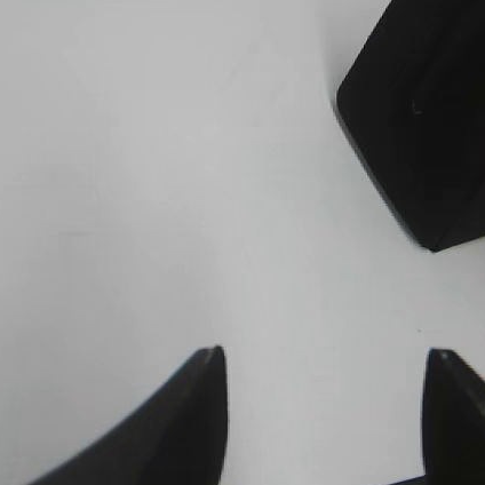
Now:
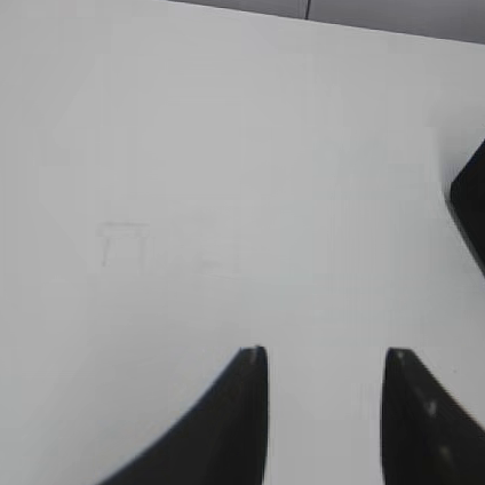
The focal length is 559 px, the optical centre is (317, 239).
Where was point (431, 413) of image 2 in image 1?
on the gripper
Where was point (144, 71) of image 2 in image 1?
out of view
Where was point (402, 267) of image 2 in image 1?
[291, 195]
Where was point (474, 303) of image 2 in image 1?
[370, 224]
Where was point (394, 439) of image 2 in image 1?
on the gripper
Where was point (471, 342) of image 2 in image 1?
[371, 269]
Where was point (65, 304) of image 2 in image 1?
out of view
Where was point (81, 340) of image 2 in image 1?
out of view
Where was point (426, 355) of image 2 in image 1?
[324, 292]
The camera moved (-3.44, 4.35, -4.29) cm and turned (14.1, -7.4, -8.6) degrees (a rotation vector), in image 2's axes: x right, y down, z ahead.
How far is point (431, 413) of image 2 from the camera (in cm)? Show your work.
Match in image 1: it moves with the camera, so can't triangulate
Estimated depth ~ 9.0 cm
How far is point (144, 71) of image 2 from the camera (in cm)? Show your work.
Match in image 1: out of view, so can't triangulate
Estimated depth ~ 53.1 cm
